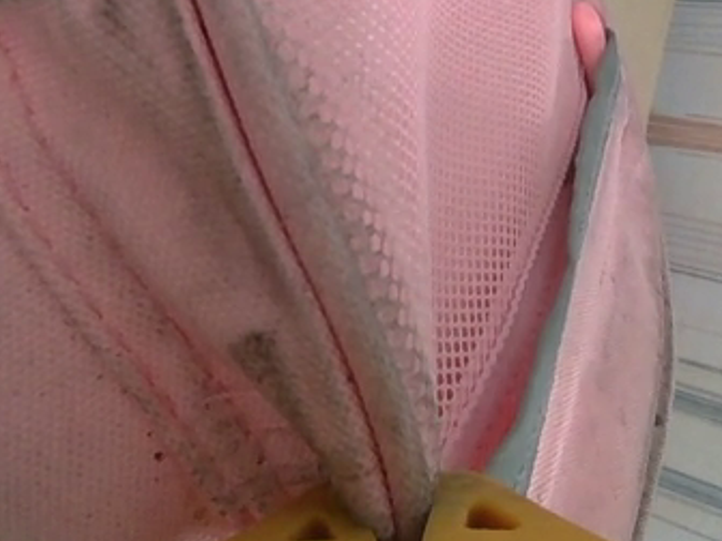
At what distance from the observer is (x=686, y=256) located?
0.716 metres

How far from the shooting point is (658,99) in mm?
732

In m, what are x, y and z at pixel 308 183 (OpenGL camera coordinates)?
(-0.005, 0.008, -0.077)

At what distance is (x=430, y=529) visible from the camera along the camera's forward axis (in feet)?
0.260

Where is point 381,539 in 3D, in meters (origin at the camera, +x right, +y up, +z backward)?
(0.002, -0.025, -0.080)

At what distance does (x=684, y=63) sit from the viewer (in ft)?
2.356

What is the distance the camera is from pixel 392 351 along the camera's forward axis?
0.266 ft

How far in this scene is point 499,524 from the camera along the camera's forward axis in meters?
0.082

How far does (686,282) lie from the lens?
0.715 metres

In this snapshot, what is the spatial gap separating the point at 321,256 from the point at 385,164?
0.038ft

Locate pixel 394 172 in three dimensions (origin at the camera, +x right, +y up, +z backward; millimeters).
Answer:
(3, 10, -83)

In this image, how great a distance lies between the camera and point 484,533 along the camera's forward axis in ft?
0.259

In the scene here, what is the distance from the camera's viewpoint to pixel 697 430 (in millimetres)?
708
